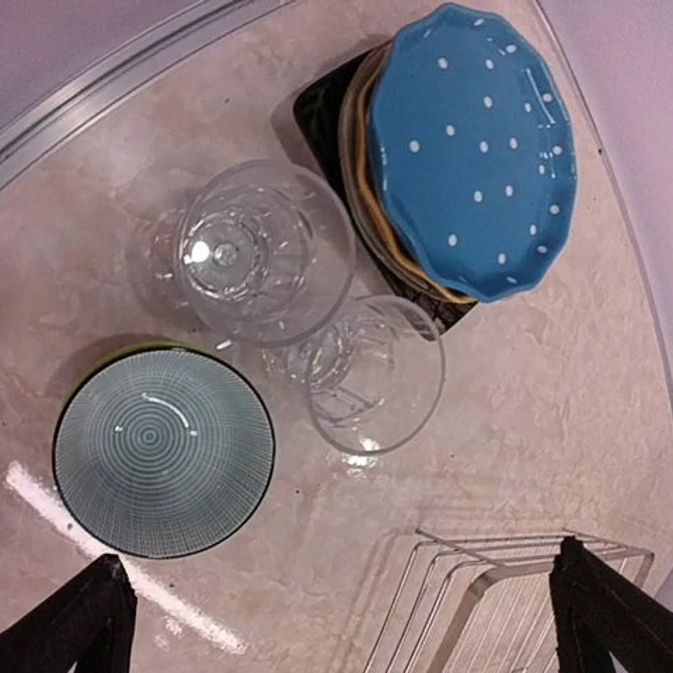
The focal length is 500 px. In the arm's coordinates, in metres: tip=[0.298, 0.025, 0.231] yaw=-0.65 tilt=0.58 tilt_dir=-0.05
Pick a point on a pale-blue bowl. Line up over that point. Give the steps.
Pale-blue bowl: pixel (164, 452)
Where the gripper would land: (178, 400)
Gap right in the image ≈ -0.009 m
Gap up in the image ≈ -0.029 m
Image right, in the arm's axes = (cos(yaw), sin(yaw)) = (cos(-0.65), sin(-0.65)) = (0.796, -0.605)
Image up, in the arm's axes = (-sin(yaw), cos(yaw)) = (0.605, 0.796)
Move = gap right · image right + gap up · image up = -0.009 · (0.796, -0.605) + (-0.029) · (0.605, 0.796) = (-0.025, -0.018) m
Goal = tip + move = (0.298, 0.025) + (-0.025, -0.018) = (0.273, 0.007) m
Length of the move = √((-0.025)² + (-0.018)²) = 0.031 m
Lined up to begin with (within 0.02 m)? 0.031 ≥ 0.02, so no
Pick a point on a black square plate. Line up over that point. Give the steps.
Black square plate: pixel (321, 105)
Where the gripper would land: (178, 400)
Gap right in the image ≈ 0.096 m
Gap up in the image ≈ 0.165 m
Image right, in the arm's axes = (cos(yaw), sin(yaw)) = (cos(-0.65), sin(-0.65)) = (0.796, -0.605)
Image up, in the arm's axes = (-sin(yaw), cos(yaw)) = (0.605, 0.796)
Move = gap right · image right + gap up · image up = 0.096 · (0.796, -0.605) + 0.165 · (0.605, 0.796) = (0.176, 0.073) m
Goal = tip + move = (0.298, 0.025) + (0.176, 0.073) = (0.474, 0.098) m
Length of the move = √(0.176² + 0.073²) = 0.191 m
Lined up to begin with (within 0.02 m)? 0.191 ≥ 0.02, so no
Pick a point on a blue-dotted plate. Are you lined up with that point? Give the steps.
Blue-dotted plate: pixel (473, 147)
Where the gripper would land: (178, 400)
Gap right in the image ≈ 0.188 m
Gap up in the image ≈ 0.142 m
Image right, in the arm's axes = (cos(yaw), sin(yaw)) = (cos(-0.65), sin(-0.65)) = (0.796, -0.605)
Image up, in the arm's axes = (-sin(yaw), cos(yaw)) = (0.605, 0.796)
Move = gap right · image right + gap up · image up = 0.188 · (0.796, -0.605) + 0.142 · (0.605, 0.796) = (0.236, -0.001) m
Goal = tip + move = (0.298, 0.025) + (0.236, -0.001) = (0.534, 0.024) m
Length of the move = √(0.236² + (-0.001)²) = 0.236 m
Lined up (within 0.02 m)? 0.236 ≥ 0.02, so no
